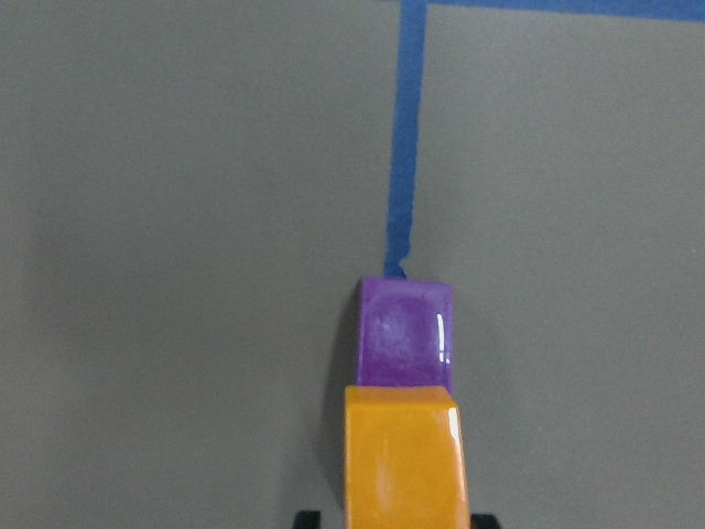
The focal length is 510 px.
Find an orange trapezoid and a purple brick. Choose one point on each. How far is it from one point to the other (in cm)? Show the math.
Orange trapezoid: pixel (402, 456), depth ≈ 14.1 cm
Purple brick: pixel (404, 330), depth ≈ 18.1 cm
Offset in the image plane ≈ 3.0 cm
Depth offset = 18.1 - 14.1 = 4.0 cm
Straight-line distance = sqrt(offset in the image plane^2 + depth offset^2) = sqrt(3.0^2 + 4.0^2) = 5.0 cm
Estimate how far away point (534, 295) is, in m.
0.196
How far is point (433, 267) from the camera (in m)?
0.195
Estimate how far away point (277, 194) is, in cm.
19.3
